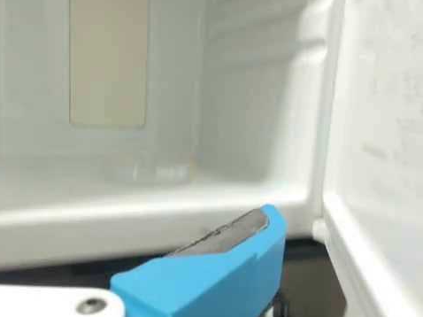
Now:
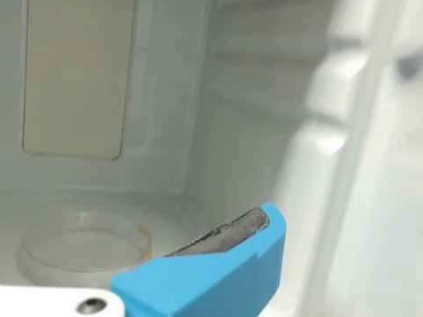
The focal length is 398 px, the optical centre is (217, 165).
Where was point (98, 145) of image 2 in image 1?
[127, 115]
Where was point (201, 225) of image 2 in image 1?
[218, 167]
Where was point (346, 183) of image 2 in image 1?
[332, 79]
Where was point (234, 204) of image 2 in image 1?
[246, 137]
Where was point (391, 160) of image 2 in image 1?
[359, 52]
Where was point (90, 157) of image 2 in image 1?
[121, 125]
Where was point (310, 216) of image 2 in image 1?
[310, 109]
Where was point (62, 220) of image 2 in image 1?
[110, 167]
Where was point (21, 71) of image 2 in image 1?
[66, 56]
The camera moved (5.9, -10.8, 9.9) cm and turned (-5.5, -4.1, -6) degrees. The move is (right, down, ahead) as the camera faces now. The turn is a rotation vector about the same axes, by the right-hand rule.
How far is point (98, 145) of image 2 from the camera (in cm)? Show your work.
Match in image 1: (127, 115)
Lens distortion: small
Corrected for the turn = (127, 115) rotated by (5.5, 4.1, 6) degrees = (163, 69)
Parallax in y = 69 − 145 = -76 px
Pixels from centre = 69 − 165 = -96 px
Depth = (focal length × move down − pixels from centre × move ahead) ÷ parallax = (398 × (-10.8) − (-96) × 9.9) ÷ (-76) = (-4298.4 − (-950.4)) ÷ (-76) = -3348 ÷ (-76) = 44.1 cm
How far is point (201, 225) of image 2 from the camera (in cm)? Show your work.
Match in image 1: (218, 167)
Lens distortion: small
Corrected for the turn = (218, 167) rotated by (5.5, 4.1, 6) degrees = (248, 130)
Parallax in y = 130 − 225 = -95 px
Pixels from centre = 130 − 165 = -35 px
Depth = (focal length × move down − pixels from centre × move ahead) ÷ parallax = (398 × (-10.8) − (-35) × 9.9) ÷ (-95) = (-4298.4 − (-346.5)) ÷ (-95) = -3951.9 ÷ (-95) = 41.6 cm
